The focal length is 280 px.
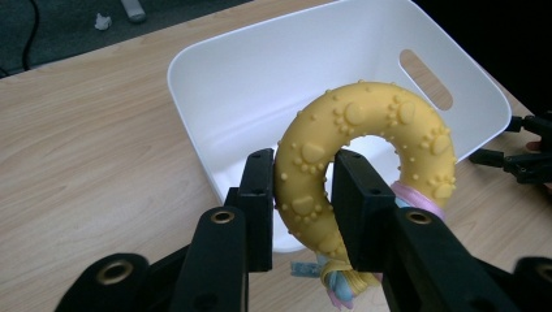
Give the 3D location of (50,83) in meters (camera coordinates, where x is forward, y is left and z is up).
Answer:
(0.358, 0.289, 0.093)

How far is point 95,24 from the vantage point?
1164 millimetres

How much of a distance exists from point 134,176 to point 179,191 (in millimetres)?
54

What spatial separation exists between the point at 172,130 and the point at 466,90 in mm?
326

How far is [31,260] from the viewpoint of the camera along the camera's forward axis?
0.277 meters

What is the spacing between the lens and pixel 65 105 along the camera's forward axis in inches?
13.73

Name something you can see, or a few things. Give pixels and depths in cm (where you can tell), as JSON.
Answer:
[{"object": "bin", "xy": [261, 85], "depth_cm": 31.6}, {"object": "yellow rubber ring toy", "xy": [365, 137]}]

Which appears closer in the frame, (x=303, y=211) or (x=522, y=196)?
(x=303, y=211)

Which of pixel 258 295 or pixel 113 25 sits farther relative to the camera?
pixel 113 25

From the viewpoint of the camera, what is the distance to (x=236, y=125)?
1.137 ft

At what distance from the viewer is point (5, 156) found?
315 millimetres

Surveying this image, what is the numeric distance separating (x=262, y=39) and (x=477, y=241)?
34.8cm

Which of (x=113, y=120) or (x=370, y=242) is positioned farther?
(x=113, y=120)

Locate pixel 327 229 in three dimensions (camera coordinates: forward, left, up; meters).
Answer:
(0.099, -0.018, -0.026)

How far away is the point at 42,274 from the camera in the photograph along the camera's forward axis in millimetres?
274

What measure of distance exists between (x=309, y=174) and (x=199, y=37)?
397 millimetres

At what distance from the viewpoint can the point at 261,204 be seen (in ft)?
0.245

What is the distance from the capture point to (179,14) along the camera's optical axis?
1.263 metres
